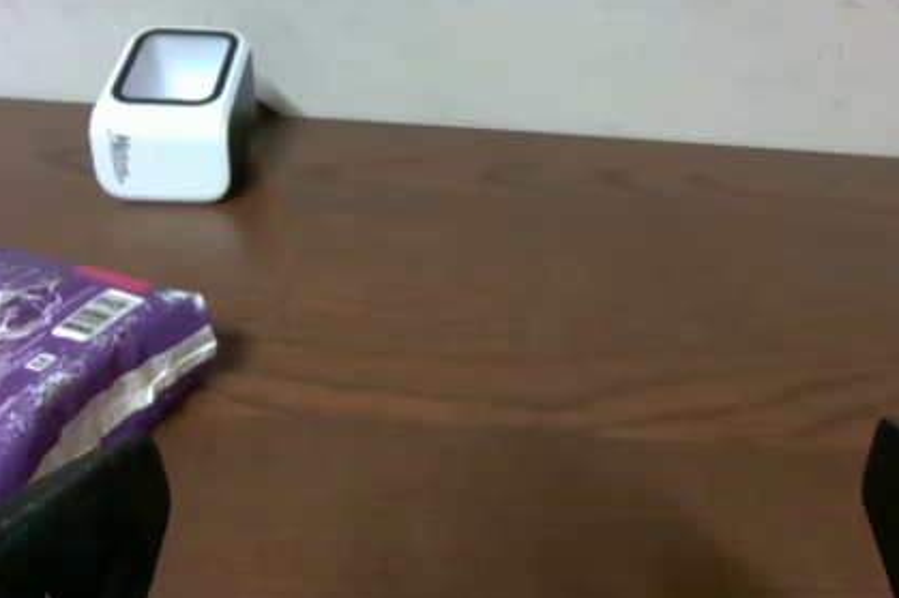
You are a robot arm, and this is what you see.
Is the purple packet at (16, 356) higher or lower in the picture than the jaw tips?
Higher
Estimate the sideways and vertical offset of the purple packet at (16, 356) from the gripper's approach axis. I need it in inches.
Left: 7.1 inches, down: 2.9 inches
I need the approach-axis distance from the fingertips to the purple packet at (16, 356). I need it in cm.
14.0 centimeters
